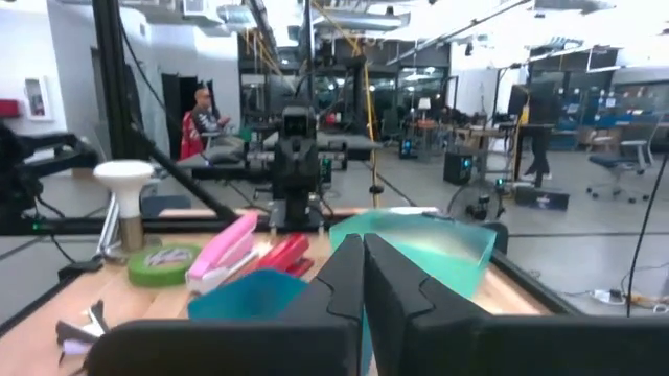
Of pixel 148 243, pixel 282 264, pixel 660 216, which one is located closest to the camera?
pixel 282 264

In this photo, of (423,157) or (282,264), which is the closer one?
(282,264)

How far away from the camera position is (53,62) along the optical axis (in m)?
4.117

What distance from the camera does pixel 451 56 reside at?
17.311 ft

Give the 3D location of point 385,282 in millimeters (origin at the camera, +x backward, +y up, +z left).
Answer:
(-75, -21, -12)

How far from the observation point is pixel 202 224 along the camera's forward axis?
761 mm

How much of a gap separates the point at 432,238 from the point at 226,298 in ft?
1.410

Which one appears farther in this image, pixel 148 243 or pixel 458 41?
pixel 458 41

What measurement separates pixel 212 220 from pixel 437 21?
5.007 meters

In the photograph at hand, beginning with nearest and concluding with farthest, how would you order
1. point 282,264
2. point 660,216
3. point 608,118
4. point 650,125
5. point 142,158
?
point 282,264
point 142,158
point 660,216
point 650,125
point 608,118

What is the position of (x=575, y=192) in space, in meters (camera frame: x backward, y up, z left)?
(-4.448, -0.039, -3.243)

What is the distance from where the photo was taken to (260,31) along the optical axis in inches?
188.85

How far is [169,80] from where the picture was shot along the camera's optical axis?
5.121 meters

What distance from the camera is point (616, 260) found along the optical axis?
2560 mm

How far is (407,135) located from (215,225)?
5.263 meters

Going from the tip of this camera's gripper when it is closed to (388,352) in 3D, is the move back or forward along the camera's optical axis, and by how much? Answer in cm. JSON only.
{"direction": "back", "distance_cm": 3.4}

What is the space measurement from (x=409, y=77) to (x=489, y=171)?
80.12 inches

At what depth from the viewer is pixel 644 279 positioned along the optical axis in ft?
7.485

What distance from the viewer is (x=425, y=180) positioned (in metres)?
4.837

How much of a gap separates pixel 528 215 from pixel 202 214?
365.2 centimetres

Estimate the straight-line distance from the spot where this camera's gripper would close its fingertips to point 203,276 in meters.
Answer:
0.448

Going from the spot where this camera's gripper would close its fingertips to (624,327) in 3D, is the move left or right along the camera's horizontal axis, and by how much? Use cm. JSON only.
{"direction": "right", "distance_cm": 2.0}

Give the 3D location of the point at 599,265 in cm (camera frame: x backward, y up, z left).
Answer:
(-246.5, -56.1, -197.6)

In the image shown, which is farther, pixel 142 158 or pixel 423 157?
pixel 423 157

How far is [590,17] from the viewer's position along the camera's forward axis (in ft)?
14.997

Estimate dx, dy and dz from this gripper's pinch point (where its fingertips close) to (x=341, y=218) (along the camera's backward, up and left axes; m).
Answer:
(-0.712, -0.052, -0.013)

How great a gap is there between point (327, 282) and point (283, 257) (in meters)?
0.470
